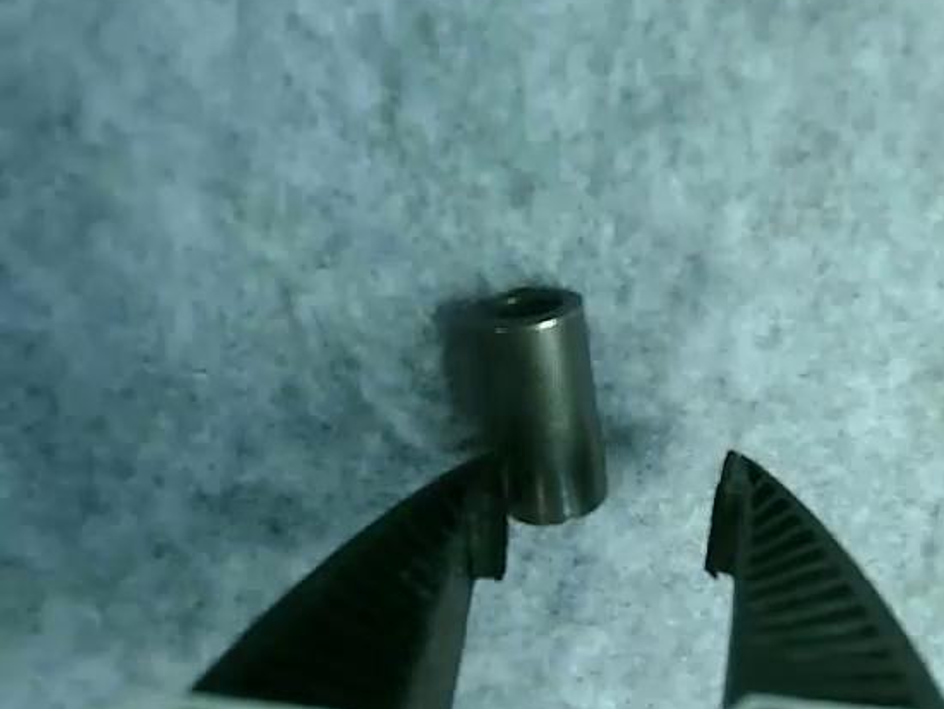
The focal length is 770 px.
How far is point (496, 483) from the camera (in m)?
0.115
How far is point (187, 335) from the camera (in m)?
0.119
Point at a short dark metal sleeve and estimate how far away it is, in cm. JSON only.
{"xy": [543, 414], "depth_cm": 11.4}
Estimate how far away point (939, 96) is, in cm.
12.2
